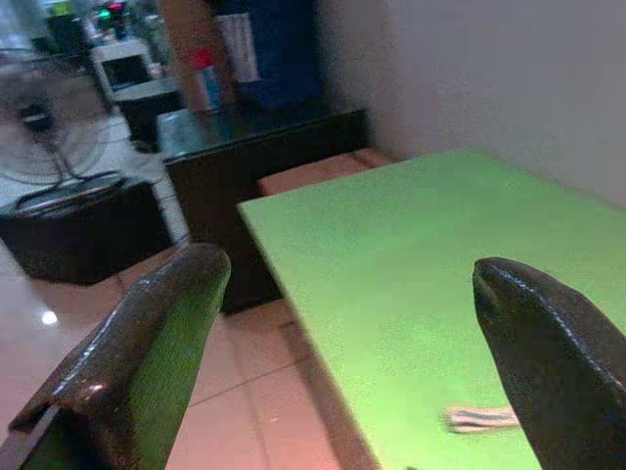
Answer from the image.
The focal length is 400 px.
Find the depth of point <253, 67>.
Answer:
109.9 cm
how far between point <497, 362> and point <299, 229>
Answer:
49.4 cm
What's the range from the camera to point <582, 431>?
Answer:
6.5 cm
